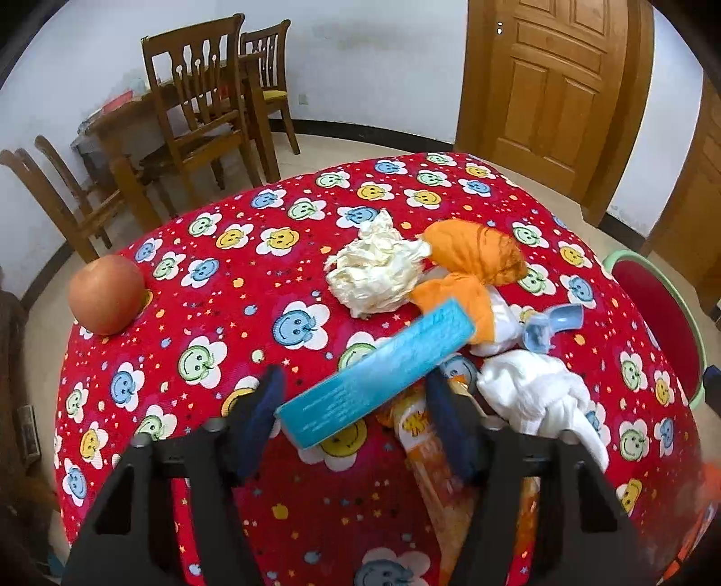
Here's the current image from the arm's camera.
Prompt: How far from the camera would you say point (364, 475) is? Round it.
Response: roughly 5 in

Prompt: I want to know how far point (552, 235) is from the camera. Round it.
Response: roughly 9 in

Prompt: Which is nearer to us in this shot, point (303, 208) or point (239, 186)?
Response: point (303, 208)

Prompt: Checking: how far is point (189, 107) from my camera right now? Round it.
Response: roughly 26 in

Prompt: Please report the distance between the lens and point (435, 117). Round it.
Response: roughly 51 in

